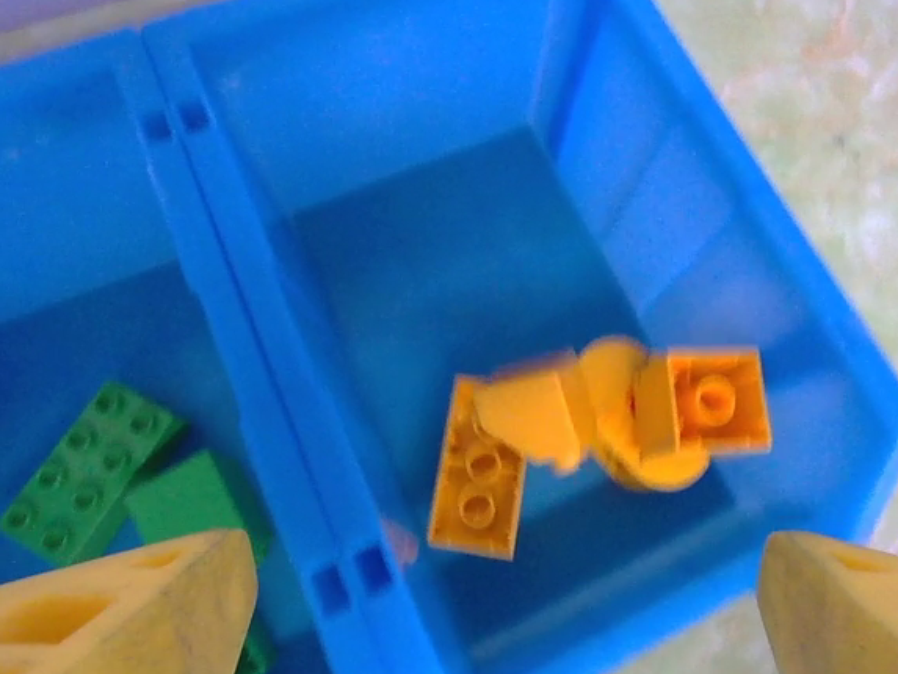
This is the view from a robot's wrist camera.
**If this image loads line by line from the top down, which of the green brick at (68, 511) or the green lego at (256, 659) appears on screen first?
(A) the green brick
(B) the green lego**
A

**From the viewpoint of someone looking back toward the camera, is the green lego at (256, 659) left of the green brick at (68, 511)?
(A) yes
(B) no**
A

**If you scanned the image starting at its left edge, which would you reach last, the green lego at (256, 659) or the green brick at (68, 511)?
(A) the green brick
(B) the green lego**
B

